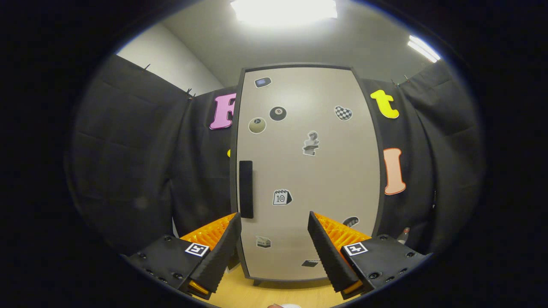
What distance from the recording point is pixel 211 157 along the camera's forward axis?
0.87 metres

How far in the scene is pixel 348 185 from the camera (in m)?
0.28

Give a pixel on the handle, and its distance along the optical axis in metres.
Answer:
(245, 189), 0.286 metres

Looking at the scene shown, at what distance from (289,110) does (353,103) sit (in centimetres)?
17.4

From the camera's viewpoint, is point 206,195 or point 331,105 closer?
point 331,105

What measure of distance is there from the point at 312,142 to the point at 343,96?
0.17 m

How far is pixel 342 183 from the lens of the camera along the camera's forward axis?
283 millimetres

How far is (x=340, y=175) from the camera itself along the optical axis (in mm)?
286

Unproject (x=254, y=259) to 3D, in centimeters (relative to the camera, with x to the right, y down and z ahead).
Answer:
(-6.3, 30.7, 28.1)

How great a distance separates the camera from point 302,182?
29.5cm

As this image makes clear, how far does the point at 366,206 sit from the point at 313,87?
14.68 inches

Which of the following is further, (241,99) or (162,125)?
(162,125)

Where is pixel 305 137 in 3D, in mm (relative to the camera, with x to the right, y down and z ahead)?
(62, -58, 307)

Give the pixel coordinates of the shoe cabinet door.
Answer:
(308,170)

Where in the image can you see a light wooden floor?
(274, 295)

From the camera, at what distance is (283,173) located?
30.3cm

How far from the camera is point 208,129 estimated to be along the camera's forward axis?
0.91 m

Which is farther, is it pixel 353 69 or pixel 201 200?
pixel 201 200

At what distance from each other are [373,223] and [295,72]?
1.709ft

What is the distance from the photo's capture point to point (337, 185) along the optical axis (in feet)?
0.93
